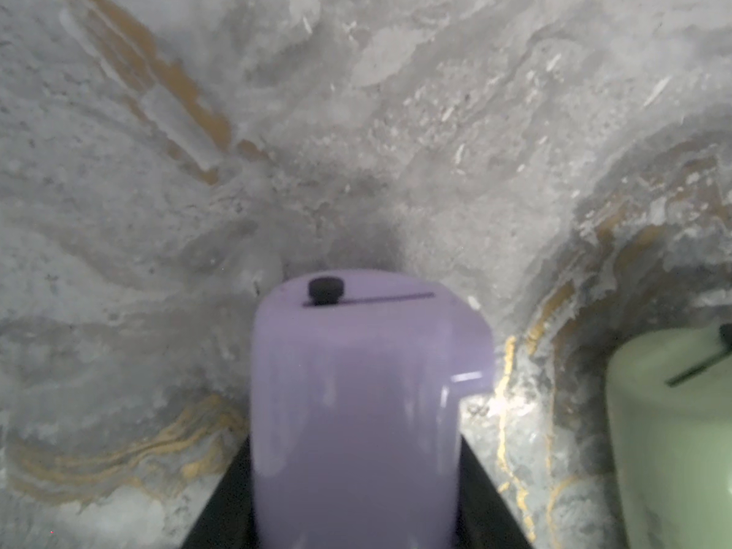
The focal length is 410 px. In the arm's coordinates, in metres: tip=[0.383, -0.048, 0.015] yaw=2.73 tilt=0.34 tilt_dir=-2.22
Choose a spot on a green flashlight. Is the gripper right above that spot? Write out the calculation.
Green flashlight: at (721, 479)
Spot straight below the gripper: (357, 439)
Offset right in the image ~ 0.065 m
Offset up in the image ~ 0.008 m (as if seen from straight overhead; perspective puts the point's pixel below the landing spot)
Image right, in the arm's axes = (cos(yaw), sin(yaw)) = (cos(2.73), sin(2.73)) = (-0.916, 0.400)
Image up, in the arm's axes = (-sin(yaw), cos(yaw)) = (-0.400, -0.916)
Move = offset right * image right + offset up * image up = 0.065 * (-0.916, 0.400) + 0.008 * (-0.400, -0.916) = (-0.063, 0.019) m
New position = tip + move = (0.383, -0.048) + (-0.063, 0.019) = (0.320, -0.029) m
Distance to move = sqrt((-0.063)**2 + 0.019**2) = 0.066 m
Lined up (within 0.02 m)? 0.066 >= 0.02, so no
